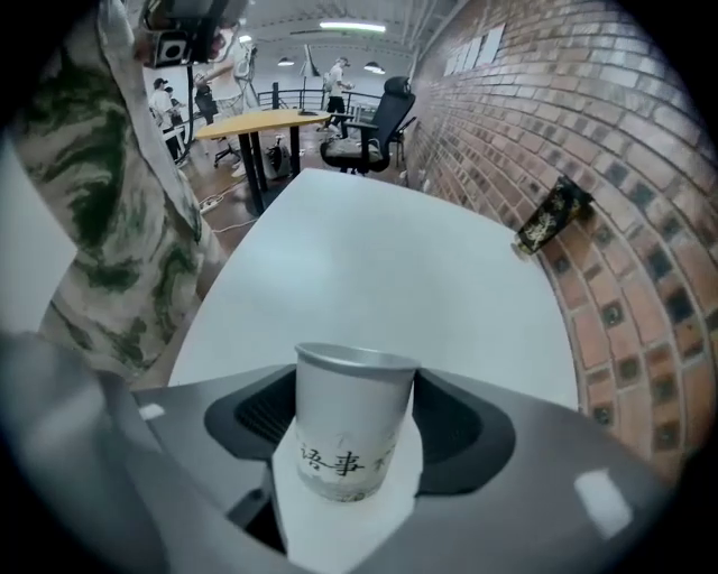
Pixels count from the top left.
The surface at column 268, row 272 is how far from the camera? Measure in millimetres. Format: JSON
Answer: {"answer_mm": 181}
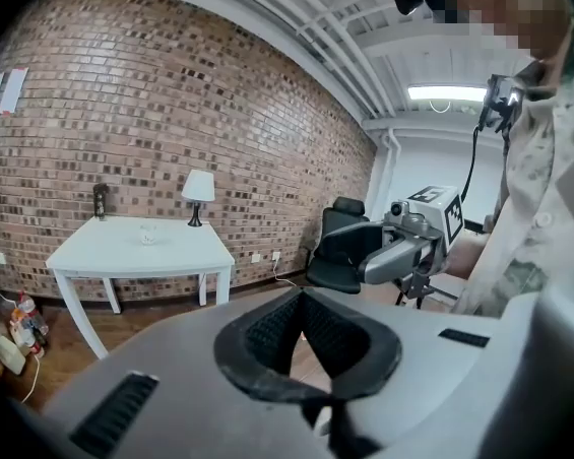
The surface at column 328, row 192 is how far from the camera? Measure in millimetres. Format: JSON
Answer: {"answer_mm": 1984}
